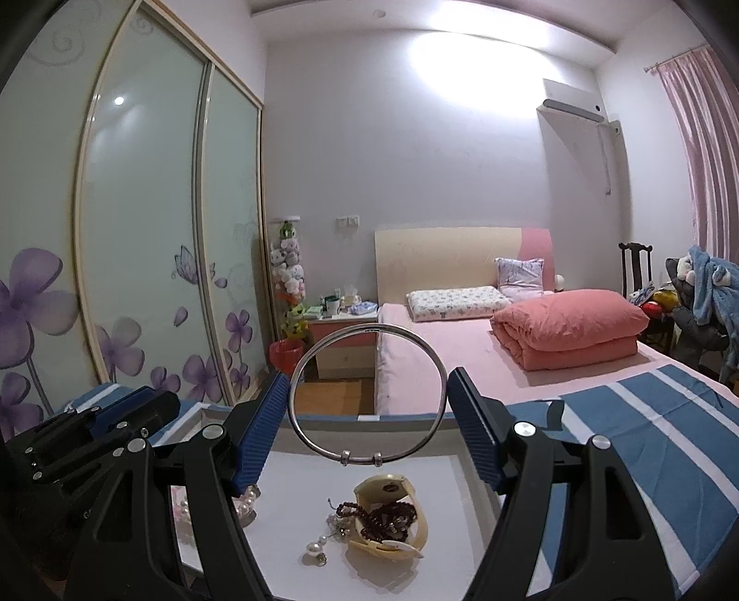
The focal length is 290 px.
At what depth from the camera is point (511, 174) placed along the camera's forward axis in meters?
1.995

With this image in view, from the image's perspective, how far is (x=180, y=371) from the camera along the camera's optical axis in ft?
3.705

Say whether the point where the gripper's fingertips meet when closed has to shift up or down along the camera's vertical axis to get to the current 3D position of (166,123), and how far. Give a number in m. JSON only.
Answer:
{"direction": "up", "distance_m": 0.901}

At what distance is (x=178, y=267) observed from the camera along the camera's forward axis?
1173 mm

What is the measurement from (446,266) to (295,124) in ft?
5.623

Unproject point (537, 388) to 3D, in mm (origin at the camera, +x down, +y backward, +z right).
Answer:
(321, -873, 613)

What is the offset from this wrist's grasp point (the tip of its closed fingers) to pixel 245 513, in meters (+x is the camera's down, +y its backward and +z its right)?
(0.149, -0.050, -0.109)

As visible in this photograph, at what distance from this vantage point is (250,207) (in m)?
1.943

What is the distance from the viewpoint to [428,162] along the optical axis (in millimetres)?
2030

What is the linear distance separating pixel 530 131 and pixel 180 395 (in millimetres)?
3138

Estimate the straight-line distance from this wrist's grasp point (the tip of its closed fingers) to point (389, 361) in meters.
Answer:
1.142

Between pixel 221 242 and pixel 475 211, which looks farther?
pixel 475 211

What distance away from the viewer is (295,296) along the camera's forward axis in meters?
2.052

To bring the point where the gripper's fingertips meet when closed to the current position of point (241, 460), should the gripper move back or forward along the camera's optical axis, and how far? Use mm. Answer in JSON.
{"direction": "back", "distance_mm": 65}

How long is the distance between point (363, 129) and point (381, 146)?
0.220 meters

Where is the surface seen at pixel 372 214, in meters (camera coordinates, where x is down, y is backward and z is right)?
(-0.660, -2.131, 0.026)

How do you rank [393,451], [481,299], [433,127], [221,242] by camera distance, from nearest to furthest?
1. [393,451]
2. [221,242]
3. [481,299]
4. [433,127]

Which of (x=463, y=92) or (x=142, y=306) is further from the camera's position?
(x=463, y=92)

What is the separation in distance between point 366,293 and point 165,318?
4.897 ft

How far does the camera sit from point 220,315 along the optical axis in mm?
1500

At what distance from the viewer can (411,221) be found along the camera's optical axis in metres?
2.123

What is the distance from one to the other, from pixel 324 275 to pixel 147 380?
1.555 m

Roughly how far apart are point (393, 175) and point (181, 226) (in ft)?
5.107

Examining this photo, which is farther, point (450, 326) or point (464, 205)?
point (464, 205)

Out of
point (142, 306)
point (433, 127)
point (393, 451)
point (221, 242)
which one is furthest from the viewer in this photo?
point (433, 127)

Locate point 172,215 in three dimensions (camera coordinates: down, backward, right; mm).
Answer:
(-412, -1099, -959)

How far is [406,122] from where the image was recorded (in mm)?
1973
